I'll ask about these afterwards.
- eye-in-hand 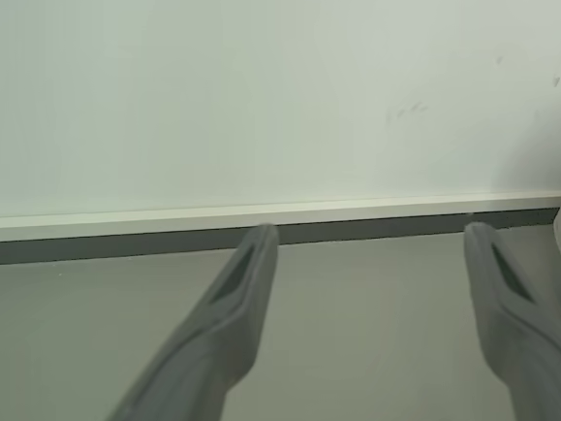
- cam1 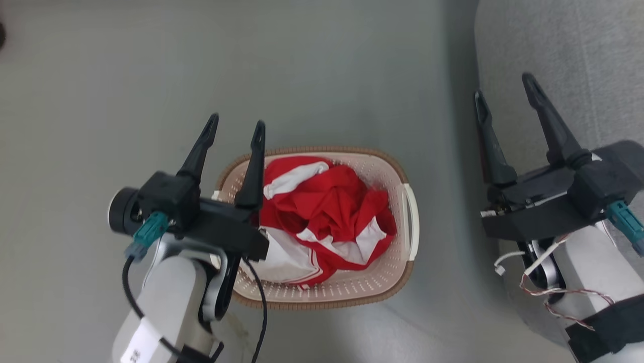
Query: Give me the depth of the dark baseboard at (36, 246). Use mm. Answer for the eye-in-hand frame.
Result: 582
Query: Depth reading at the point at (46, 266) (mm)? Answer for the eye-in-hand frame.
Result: 595
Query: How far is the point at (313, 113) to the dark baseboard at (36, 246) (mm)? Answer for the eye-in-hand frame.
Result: 352
